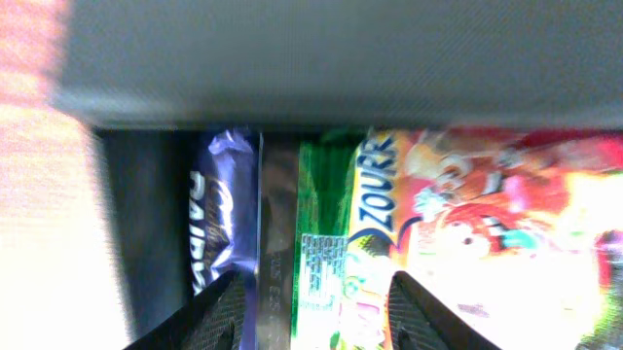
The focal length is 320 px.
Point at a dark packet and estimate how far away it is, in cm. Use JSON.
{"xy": [275, 242], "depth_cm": 10.1}
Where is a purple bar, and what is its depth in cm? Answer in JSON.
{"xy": [219, 214], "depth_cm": 10.2}
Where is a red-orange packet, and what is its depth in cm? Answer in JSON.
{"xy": [487, 224], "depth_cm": 10.3}
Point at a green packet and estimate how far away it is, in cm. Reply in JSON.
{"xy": [326, 242], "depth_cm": 10.5}
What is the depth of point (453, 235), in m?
0.106
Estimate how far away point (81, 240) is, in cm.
16.3
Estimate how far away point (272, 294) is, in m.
0.106
